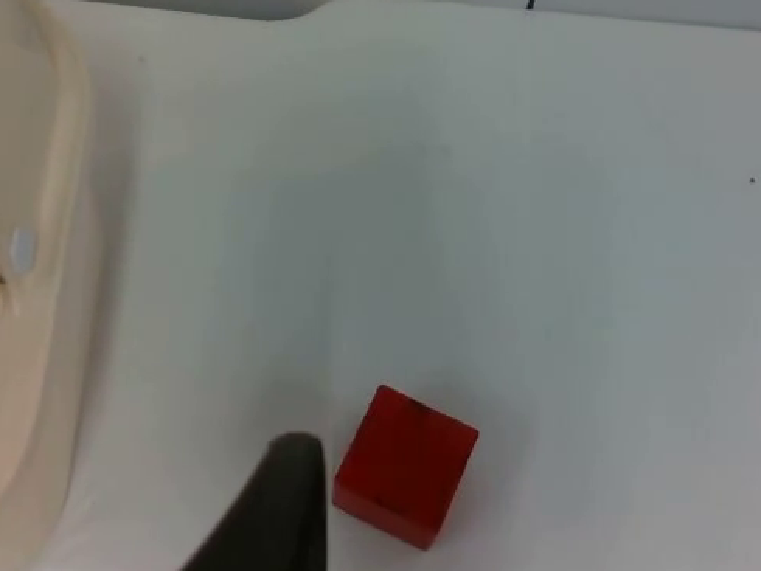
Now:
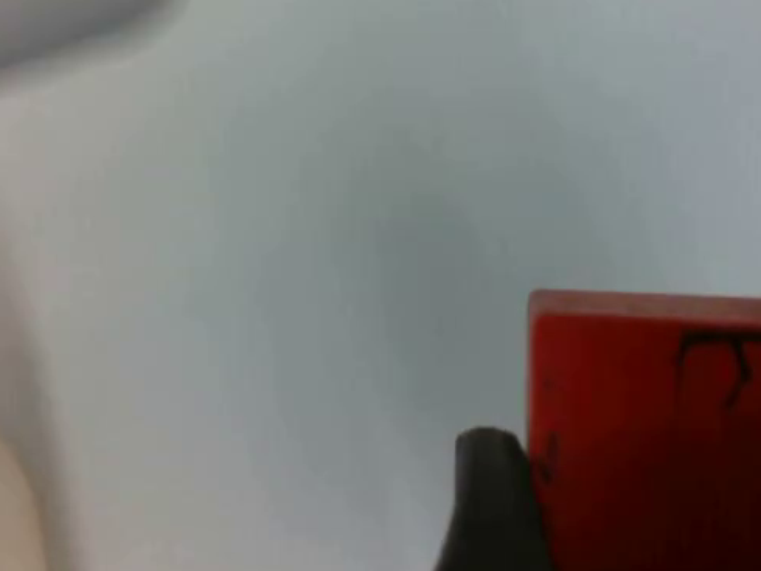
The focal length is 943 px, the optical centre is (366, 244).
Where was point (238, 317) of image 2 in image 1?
[278, 209]
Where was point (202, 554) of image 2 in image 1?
[200, 338]
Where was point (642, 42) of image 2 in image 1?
[590, 149]
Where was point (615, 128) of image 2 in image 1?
[555, 191]
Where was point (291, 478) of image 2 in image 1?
[274, 315]
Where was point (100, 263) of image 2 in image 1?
[201, 142]
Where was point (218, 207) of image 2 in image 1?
[291, 139]
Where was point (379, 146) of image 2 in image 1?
[408, 144]
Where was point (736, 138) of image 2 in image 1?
[623, 225]
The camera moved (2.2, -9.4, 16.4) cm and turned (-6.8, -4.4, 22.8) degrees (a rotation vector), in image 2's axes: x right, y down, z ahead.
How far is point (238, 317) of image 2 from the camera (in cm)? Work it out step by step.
Same point in image 1: (278, 209)
Lens distortion: small
Corrected for the turn = (278, 209) rotated by (6.8, 4.4, -22.8) degrees = (320, 122)
Shift in y = 122 - 317 = -195 px
Pixels from centre = 122 - 244 = -122 px
Depth = (focal length × move down - pixels from centre × move ahead) / shift = (943 × (-9.4) - (-122) × 16.4) / (-195) = (-8864.2 - (-2000.8)) / (-195) = -6863.4 / (-195) = 35.2 cm
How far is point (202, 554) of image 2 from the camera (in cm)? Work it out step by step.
Same point in image 1: (200, 338)
Lens distortion: small
Corrected for the turn = (200, 338) rotated by (6.8, 4.4, -22.8) degrees = (300, 270)
Shift in y = 270 - 554 = -284 px
Pixels from centre = 270 - 244 = 26 px
Depth = (focal length × move down - pixels from centre × move ahead) / shift = (943 × (-9.4) - 26 × 16.4) / (-284) = (-8864.2 - 426.4) / (-284) = -9290.6 / (-284) = 32.7 cm
